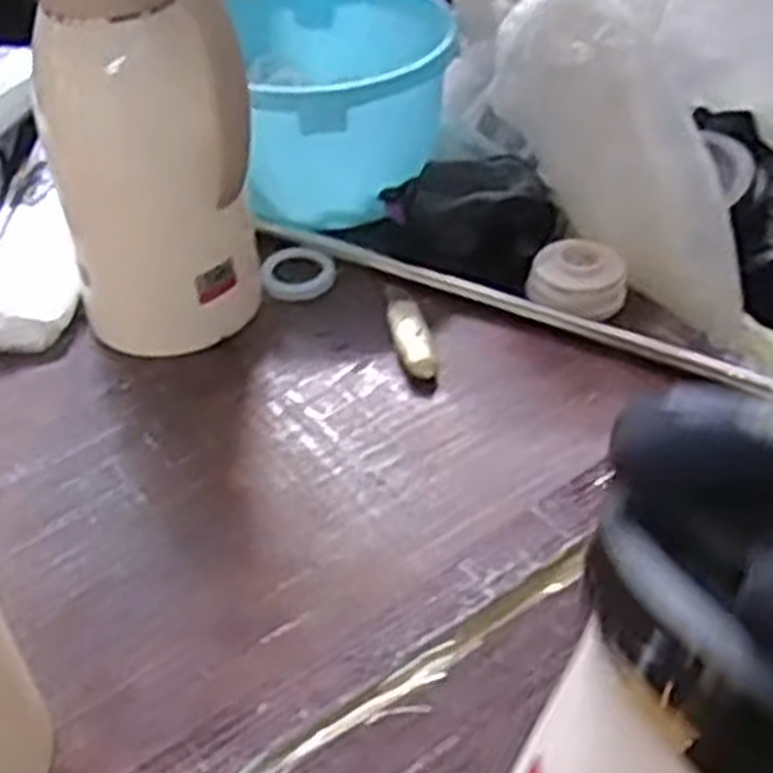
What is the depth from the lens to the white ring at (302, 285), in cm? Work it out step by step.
Opposite edges: (261, 273), (337, 273)
Actual size parallel to the image plane ~ 5.7 cm
Size in pixels = 337 - 261 = 76 px
Focal length ~ 1010 px
Distance from the camera = focal length * actual size / size in pixels = 1010 * 5.7 / 76 = 75.8 cm
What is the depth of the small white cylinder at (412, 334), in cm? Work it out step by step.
Opposite edges: (399, 297), (424, 383)
Actual size parallel to the image plane ~ 6.2 cm
Size in pixels = sqrt((424 - 399)**2 + (383 - 297)**2) = 90 px
Distance from the camera = focal length * actual size / size in pixels = 1010 * 6.2 / 90 = 69.6 cm
